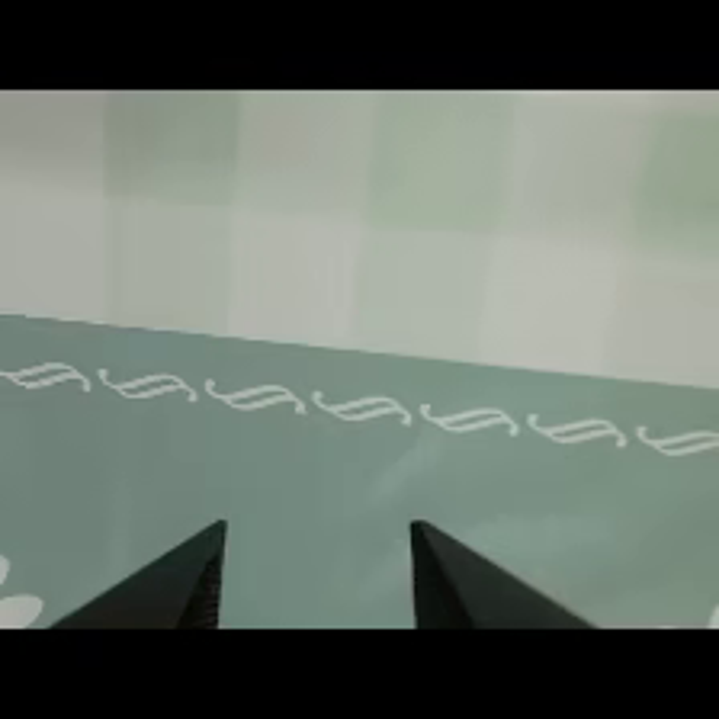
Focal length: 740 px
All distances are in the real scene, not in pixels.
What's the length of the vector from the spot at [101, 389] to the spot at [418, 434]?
Approximately 11.3 cm.
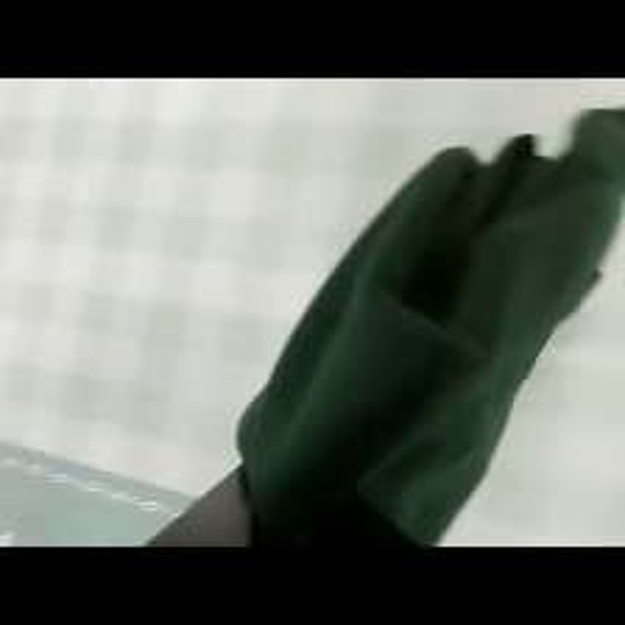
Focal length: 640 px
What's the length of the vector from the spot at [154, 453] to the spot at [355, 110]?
Approximately 33.5 cm.
